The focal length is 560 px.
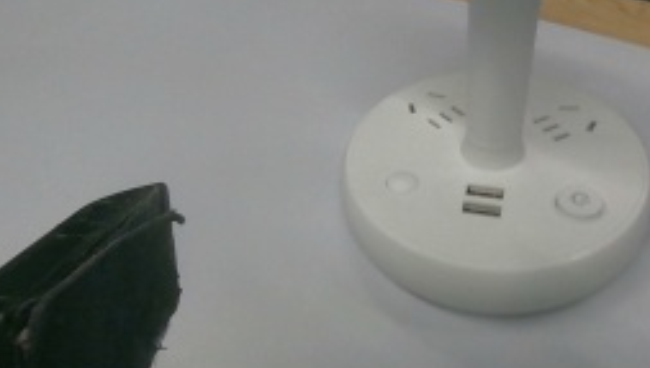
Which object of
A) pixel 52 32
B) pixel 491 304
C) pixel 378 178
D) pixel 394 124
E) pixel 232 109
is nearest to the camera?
pixel 491 304

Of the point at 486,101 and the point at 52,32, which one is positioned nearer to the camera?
the point at 486,101

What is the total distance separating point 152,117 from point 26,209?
7.6 centimetres

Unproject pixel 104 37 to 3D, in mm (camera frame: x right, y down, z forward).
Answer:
(-145, -97, 383)

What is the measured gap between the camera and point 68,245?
0.238 ft

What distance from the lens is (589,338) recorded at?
181 mm

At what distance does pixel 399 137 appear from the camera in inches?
8.82

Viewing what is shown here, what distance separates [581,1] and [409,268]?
296 millimetres

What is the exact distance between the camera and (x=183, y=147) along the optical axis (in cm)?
28.6

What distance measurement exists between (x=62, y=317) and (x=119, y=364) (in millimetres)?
13

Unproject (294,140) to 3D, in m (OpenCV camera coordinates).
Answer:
(-0.014, -0.022, 0.279)

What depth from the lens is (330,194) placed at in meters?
0.249

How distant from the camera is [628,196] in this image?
0.603 ft

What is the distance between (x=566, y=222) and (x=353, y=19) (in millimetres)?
227

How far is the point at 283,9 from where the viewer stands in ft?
1.259

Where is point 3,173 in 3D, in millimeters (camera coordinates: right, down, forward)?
(-156, -5, 289)

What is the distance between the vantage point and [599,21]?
0.362 m

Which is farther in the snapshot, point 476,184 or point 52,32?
point 52,32

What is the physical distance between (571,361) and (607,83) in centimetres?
16.6

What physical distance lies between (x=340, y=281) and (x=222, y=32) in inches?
8.69

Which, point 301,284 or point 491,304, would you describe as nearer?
point 491,304

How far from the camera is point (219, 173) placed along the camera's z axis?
0.268 m

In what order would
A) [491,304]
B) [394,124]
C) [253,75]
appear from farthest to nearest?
[253,75]
[394,124]
[491,304]
